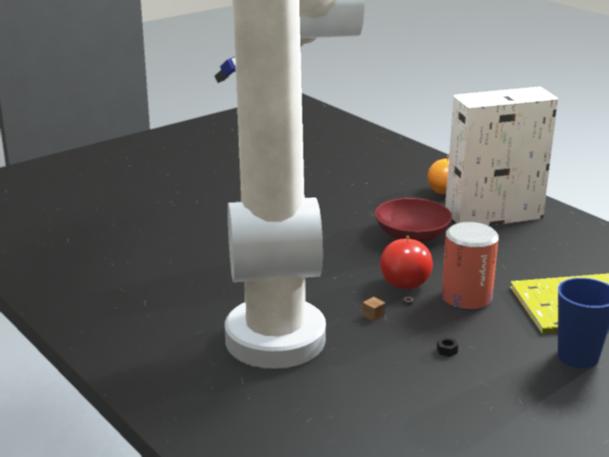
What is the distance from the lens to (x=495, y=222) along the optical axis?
1686 mm

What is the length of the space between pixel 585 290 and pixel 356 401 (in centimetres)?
34.8

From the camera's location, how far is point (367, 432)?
1.19m

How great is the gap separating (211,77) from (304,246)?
416.5 cm

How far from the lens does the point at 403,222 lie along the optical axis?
168.4 centimetres

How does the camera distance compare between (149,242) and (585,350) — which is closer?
(585,350)

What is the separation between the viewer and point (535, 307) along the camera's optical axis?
142.9cm

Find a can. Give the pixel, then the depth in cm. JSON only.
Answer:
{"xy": [469, 266], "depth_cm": 140.3}

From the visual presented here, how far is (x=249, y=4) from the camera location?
3.873 ft

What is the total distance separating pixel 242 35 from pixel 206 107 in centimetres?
372.6

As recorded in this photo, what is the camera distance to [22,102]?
321.2cm

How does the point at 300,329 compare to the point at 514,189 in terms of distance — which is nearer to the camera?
the point at 300,329

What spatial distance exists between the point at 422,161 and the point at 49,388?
1407 mm

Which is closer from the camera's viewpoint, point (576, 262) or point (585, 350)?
point (585, 350)

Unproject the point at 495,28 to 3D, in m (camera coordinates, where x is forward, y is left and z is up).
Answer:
(6.192, -1.192, 1.251)

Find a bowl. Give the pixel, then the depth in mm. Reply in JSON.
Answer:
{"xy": [413, 219], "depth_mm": 1688}

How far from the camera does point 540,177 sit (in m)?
1.67

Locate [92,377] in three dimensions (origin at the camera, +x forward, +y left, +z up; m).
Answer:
(1.289, 0.275, -0.194)

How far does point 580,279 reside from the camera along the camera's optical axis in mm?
1320
